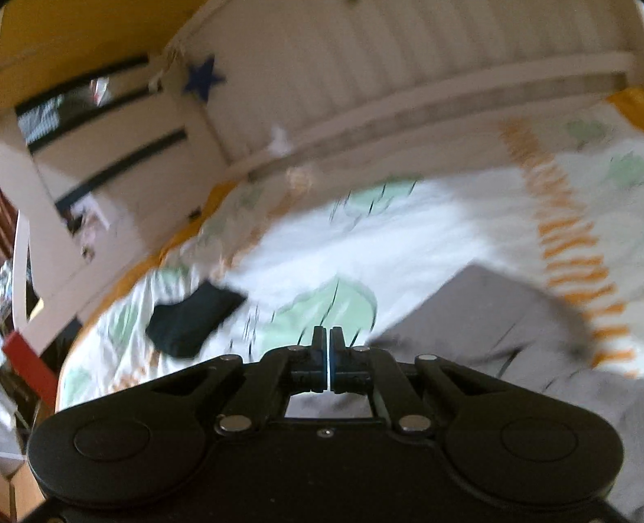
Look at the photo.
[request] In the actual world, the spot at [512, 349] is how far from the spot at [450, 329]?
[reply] My estimate is 95 mm.
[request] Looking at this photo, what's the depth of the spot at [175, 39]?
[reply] Approximately 1050 mm.
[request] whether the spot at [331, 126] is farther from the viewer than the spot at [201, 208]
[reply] No.
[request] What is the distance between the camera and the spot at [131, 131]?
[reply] Approximately 1068 mm.
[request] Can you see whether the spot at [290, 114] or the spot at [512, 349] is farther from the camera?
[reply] My answer is the spot at [290, 114].
